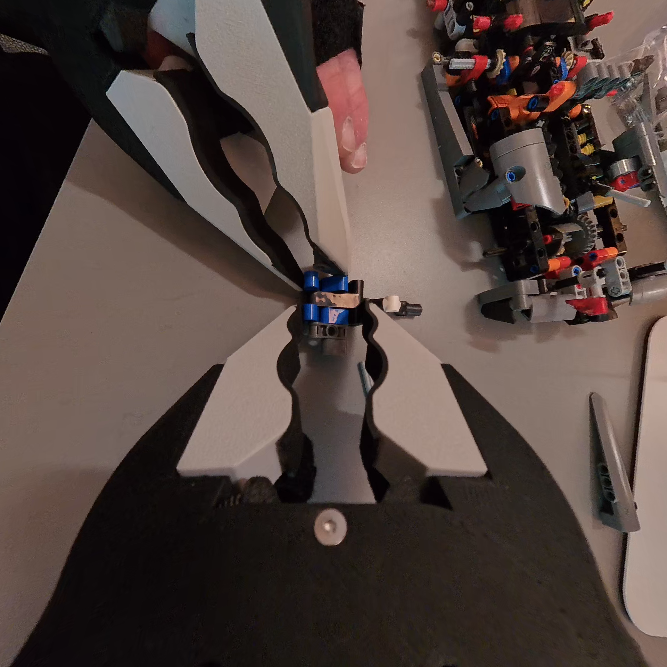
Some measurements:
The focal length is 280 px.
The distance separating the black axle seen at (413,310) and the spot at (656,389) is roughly 20.8cm.
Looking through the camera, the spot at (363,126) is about 12.1cm away.
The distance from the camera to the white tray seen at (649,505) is 19.9cm.
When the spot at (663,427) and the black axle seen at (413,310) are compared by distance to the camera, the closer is the black axle seen at (413,310).
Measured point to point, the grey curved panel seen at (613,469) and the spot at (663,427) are 6.7cm apart.
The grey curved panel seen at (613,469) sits 18.5cm from the camera.
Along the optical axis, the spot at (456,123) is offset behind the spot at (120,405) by 4.0cm.
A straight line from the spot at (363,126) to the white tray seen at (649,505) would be 31.0cm long.
